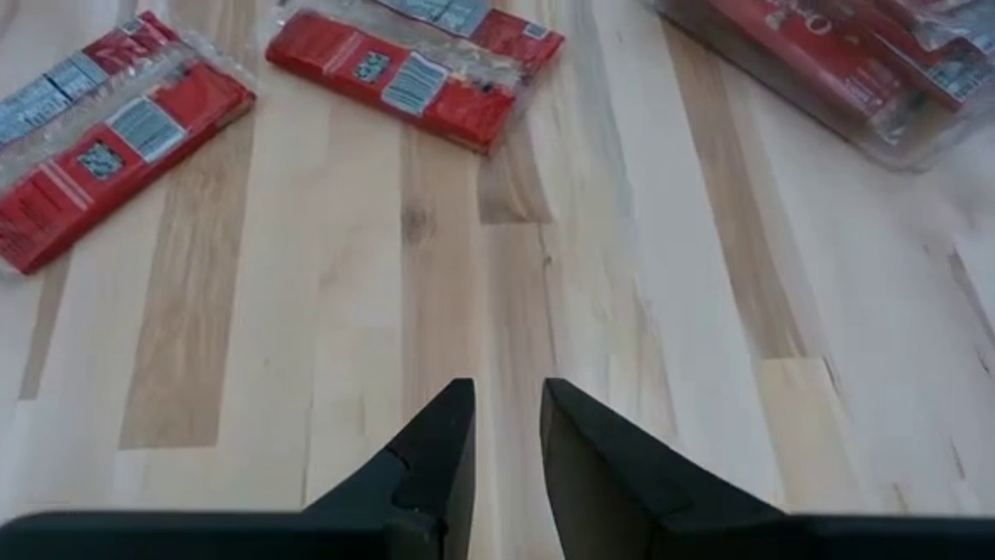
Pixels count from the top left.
how far to the red popcorn bag seen at <437, 65> from the fingertips
Answer: 11.0 inches
how far ahead along the gripper direction is the red popcorn packet seen at <70, 145>
Answer: 8.7 inches
Sideways, where's the red popcorn packet seen at <70, 145> compared to the fingertips?
Answer: left 8.9 inches
Gripper vs the red popcorn packet seen at <70, 145> in the camera picture: move up or move down to point straight at it?
Answer: up
